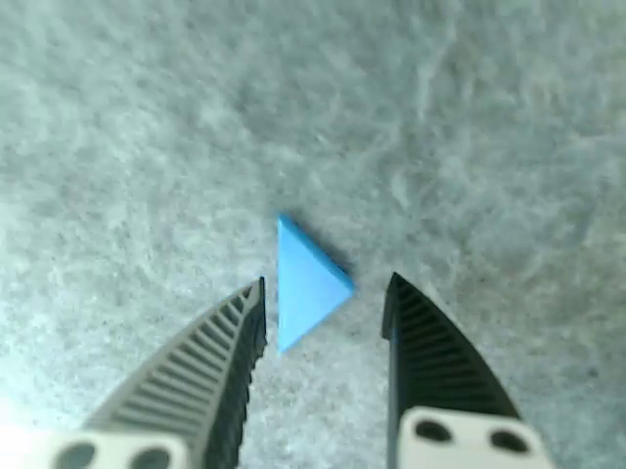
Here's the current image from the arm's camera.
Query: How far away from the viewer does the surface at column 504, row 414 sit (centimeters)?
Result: 7.8 cm
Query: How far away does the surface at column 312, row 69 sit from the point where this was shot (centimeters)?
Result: 12.2 cm
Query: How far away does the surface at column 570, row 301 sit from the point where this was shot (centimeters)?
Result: 14.1 cm
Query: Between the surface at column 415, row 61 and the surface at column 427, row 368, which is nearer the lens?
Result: the surface at column 427, row 368
